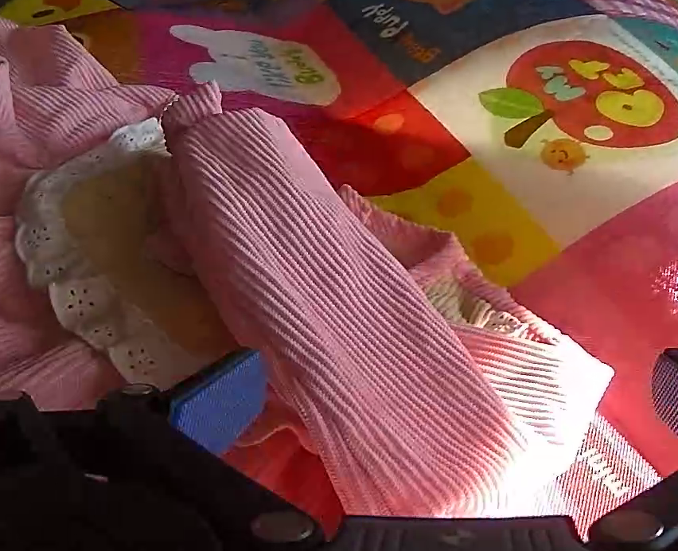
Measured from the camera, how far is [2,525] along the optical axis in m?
0.056

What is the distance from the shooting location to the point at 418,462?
0.571 ft

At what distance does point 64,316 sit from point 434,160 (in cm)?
25.4

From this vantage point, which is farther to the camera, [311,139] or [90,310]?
[311,139]

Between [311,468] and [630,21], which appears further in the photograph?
[630,21]

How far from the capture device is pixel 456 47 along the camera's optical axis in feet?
1.444

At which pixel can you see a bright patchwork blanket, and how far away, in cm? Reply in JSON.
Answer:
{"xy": [611, 121], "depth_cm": 34.7}

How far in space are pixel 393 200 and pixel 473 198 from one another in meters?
0.048

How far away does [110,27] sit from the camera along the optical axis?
1.463 ft

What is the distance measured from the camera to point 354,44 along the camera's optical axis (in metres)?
0.497

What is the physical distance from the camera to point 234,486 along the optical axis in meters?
0.068

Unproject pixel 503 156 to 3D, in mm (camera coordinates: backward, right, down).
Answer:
(-355, 101, -74)

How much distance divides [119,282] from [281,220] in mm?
72

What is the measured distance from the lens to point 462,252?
297 mm

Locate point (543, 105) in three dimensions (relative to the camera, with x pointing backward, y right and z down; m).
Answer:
(-0.370, 0.135, -0.113)

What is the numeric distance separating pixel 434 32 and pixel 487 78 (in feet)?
0.288

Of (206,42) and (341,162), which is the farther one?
(206,42)

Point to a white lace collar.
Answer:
(78, 280)

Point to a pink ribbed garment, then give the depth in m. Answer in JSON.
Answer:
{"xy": [325, 280], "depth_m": 0.202}

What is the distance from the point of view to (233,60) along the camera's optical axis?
46.0 centimetres
